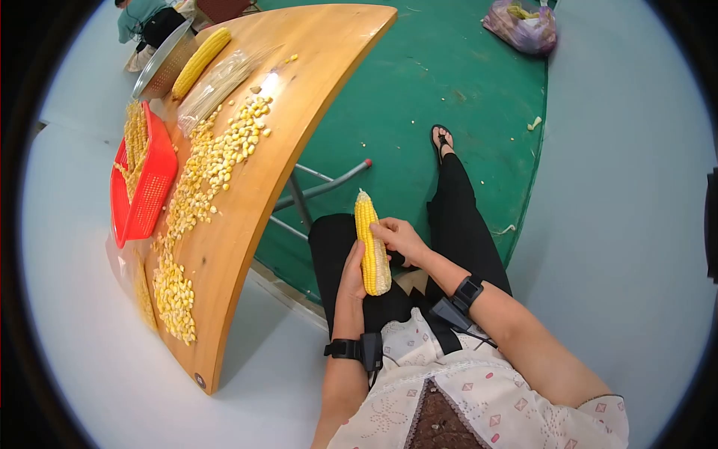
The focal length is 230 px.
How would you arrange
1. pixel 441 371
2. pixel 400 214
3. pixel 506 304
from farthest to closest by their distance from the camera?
pixel 400 214
pixel 506 304
pixel 441 371

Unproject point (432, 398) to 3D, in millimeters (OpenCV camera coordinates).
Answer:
(64, 189, 196)

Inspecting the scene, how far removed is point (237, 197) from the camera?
0.862ft

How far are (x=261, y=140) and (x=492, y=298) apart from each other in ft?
1.34

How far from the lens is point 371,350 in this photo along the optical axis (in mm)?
345

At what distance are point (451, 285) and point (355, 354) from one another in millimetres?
204

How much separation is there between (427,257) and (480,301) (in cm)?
11.7

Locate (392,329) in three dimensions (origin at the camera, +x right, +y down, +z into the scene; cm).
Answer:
(3.4, 18.8, 39.0)

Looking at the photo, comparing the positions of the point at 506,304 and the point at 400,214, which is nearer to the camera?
the point at 506,304

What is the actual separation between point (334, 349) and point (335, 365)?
0.03m

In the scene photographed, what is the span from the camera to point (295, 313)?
31.37 inches

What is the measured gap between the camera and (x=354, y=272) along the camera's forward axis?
1.347 feet

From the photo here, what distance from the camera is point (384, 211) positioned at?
0.97 m

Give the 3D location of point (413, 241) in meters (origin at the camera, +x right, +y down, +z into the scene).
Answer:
(0.068, 0.026, 0.393)

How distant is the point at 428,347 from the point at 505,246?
30.54 inches

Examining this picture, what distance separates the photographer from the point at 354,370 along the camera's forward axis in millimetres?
333

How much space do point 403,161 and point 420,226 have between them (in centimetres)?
29.0

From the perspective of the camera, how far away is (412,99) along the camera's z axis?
1.00m

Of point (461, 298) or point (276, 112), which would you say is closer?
point (276, 112)

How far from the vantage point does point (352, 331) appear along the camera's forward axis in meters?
0.38

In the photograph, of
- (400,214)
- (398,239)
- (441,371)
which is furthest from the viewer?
(400,214)

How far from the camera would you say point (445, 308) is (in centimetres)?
34.2
